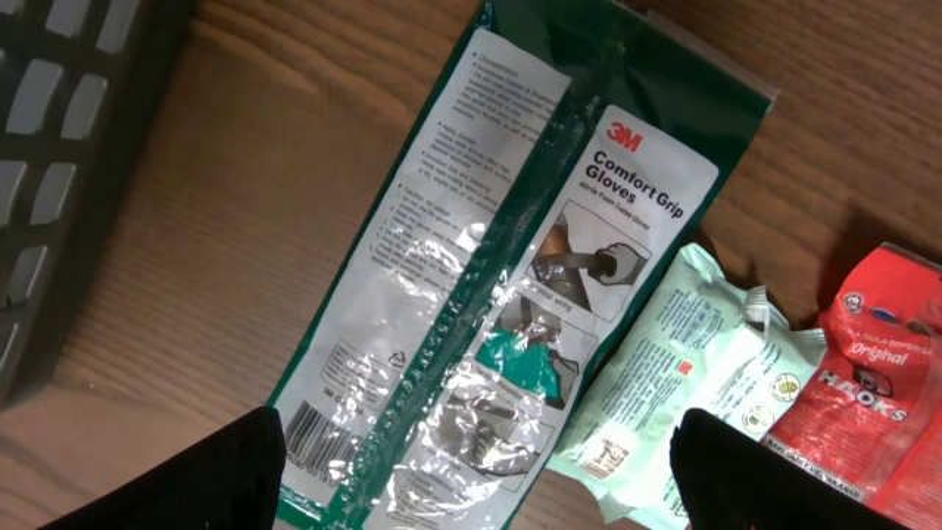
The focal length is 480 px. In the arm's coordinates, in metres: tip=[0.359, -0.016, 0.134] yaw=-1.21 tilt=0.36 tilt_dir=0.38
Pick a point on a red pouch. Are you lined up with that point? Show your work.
Red pouch: pixel (858, 418)
Where the gripper would land: (475, 311)
Offset right in the image ~ 0.167 m
Offset up in the image ~ -0.043 m
Image right, in the arm's axes = (cos(yaw), sin(yaw)) = (cos(-1.21), sin(-1.21)) = (0.353, -0.936)
Image up, in the arm's axes = (-sin(yaw), cos(yaw)) = (0.936, 0.353)
Move = offset right * image right + offset up * image up = 0.167 * (0.353, -0.936) + (-0.043) * (0.936, 0.353) = (0.019, -0.171) m
Goal = tip + move = (0.359, -0.016) + (0.019, -0.171) = (0.378, -0.187) m
Distance to move = sqrt(0.019**2 + (-0.171)**2) = 0.172 m
Lined up (within 0.02 m)? 0.172 >= 0.02, so no
